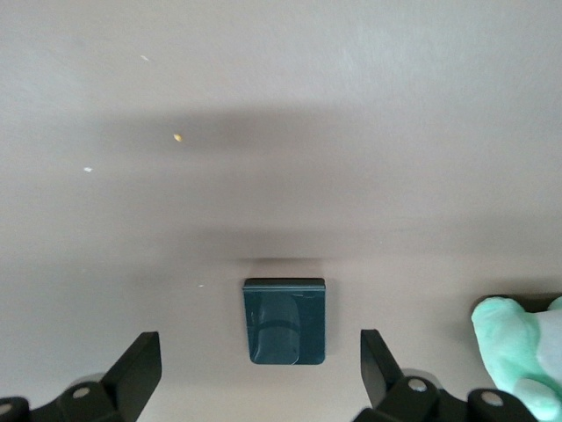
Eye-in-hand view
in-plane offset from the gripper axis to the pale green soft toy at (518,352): 17.6 centimeters to the right; 4.6 centimeters down.
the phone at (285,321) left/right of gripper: Right.
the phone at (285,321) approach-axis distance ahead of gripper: 12.2 centimeters.
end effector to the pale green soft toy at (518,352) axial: 6.5 centimeters.
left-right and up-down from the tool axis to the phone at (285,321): 1.4 centimeters to the right; 4.8 centimeters down.
